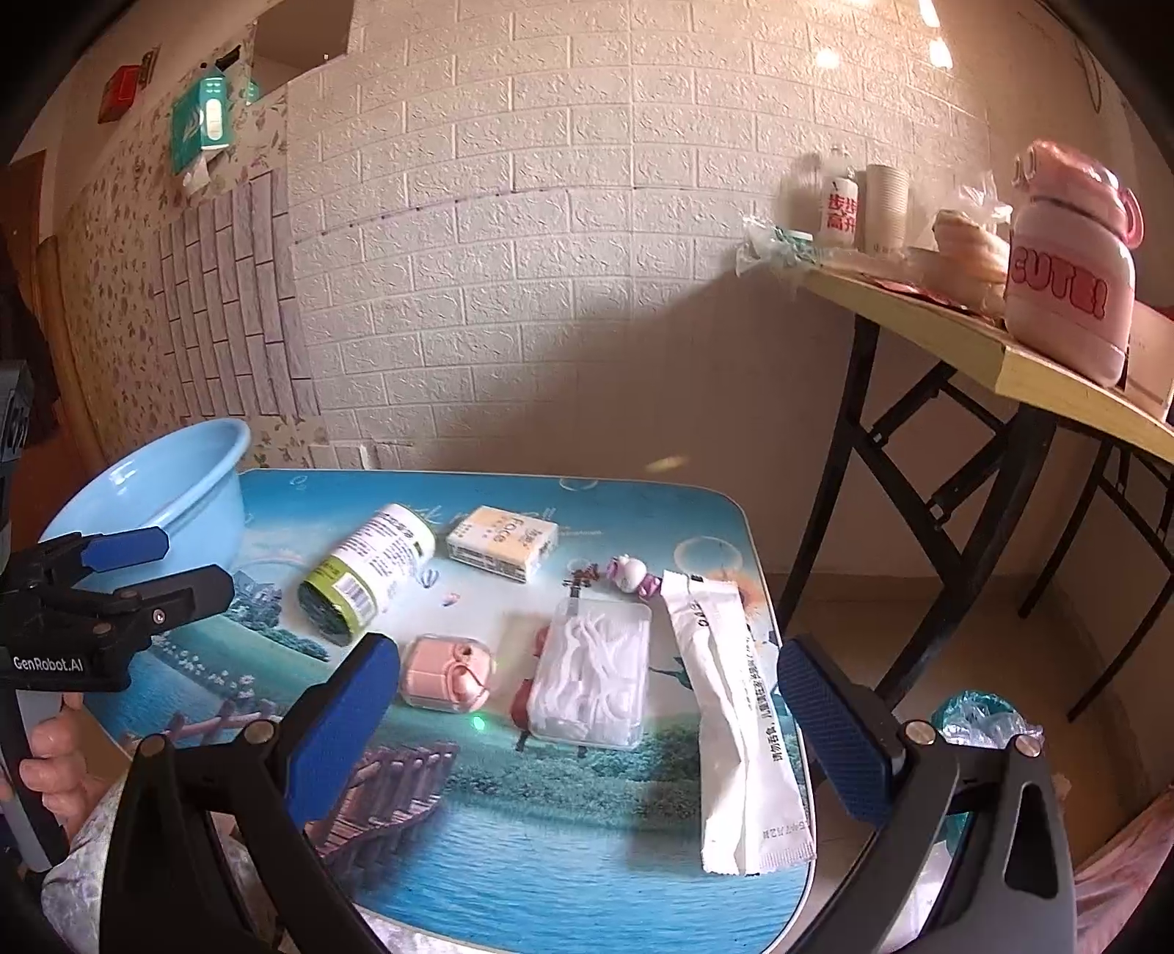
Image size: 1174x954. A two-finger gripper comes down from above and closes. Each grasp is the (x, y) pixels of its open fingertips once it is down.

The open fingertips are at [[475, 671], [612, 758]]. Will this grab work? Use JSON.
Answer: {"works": false, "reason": "slips"}

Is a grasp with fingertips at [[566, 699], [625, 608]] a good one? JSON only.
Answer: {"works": false, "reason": "finger_hits_object"}

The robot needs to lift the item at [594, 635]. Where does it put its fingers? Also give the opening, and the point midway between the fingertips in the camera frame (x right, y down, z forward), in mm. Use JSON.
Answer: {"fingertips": [[523, 669], [666, 685]], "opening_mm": 75, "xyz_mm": [3, 90, 220]}

